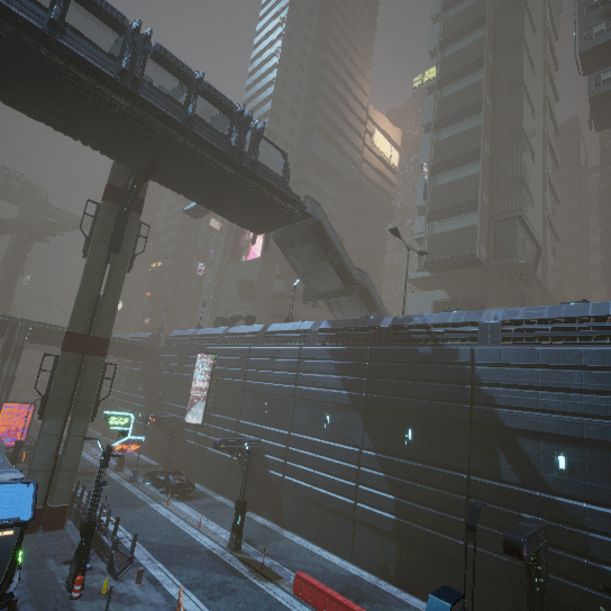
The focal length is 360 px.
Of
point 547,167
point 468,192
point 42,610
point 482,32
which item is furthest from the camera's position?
point 547,167

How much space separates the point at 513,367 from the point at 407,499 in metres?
8.42

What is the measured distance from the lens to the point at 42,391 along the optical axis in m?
75.3

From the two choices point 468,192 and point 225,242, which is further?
point 225,242

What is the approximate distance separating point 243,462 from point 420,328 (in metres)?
15.5

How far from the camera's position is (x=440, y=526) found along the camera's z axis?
16.2 meters

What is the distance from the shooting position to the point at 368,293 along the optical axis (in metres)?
29.8

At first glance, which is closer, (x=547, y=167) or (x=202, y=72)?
(x=202, y=72)

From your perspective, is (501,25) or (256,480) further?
(501,25)

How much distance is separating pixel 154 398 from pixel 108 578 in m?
28.1

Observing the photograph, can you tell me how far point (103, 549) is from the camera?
16.0m

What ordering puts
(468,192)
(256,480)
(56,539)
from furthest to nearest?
(468,192), (256,480), (56,539)

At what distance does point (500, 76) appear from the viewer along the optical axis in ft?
142

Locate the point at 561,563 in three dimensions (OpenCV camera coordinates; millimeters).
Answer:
(9648, 9756, 13059)

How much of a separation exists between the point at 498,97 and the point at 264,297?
123 feet

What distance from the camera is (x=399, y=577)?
1700 centimetres

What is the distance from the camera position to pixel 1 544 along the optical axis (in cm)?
1116

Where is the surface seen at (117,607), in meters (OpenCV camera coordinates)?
(-6.95, 11.15, 12.72)

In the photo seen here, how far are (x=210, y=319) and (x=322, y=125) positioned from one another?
3637 cm

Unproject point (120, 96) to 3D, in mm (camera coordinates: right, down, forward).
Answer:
(-8591, -9682, 17257)

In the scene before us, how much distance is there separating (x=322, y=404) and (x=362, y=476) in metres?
5.16

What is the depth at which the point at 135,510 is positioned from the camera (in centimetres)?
2227

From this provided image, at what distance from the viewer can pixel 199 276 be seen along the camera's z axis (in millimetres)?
68739
